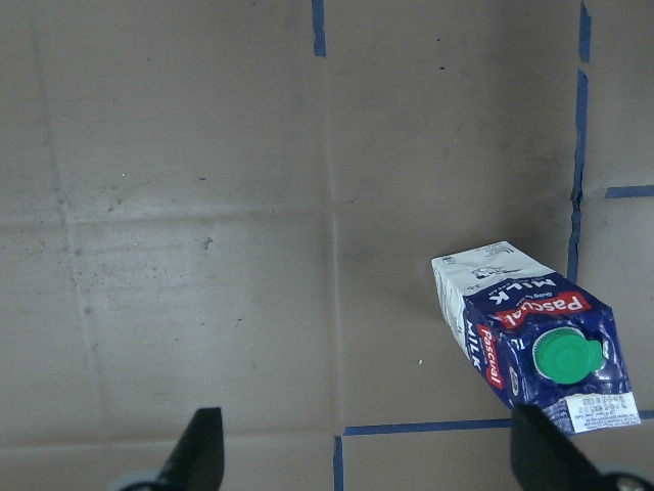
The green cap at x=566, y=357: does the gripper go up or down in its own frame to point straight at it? down
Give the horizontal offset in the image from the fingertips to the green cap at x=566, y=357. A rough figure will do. right: 13 centimetres
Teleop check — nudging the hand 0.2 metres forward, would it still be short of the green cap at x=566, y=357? no
